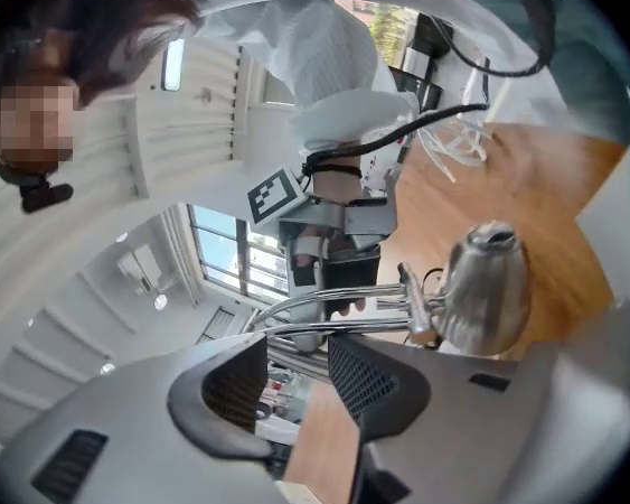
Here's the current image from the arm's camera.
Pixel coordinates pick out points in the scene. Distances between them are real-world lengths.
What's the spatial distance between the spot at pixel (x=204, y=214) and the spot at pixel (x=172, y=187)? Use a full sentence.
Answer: distance from the spot at pixel (x=204, y=214) to the spot at pixel (x=172, y=187) is roughly 3.14 m
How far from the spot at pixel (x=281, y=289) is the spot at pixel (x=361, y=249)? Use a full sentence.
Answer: The real-world distance between the spot at pixel (x=361, y=249) and the spot at pixel (x=281, y=289) is approximately 5.68 m.
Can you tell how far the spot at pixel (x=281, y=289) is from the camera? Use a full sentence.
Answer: The z-distance from the camera to the spot at pixel (x=281, y=289) is 5.55 m.
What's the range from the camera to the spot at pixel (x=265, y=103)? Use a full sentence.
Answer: From the viewpoint of this photo, the spot at pixel (x=265, y=103) is 2.23 m away.
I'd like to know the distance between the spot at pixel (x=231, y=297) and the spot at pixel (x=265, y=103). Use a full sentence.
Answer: The direct distance between the spot at pixel (x=231, y=297) and the spot at pixel (x=265, y=103) works out to 6.14 m.
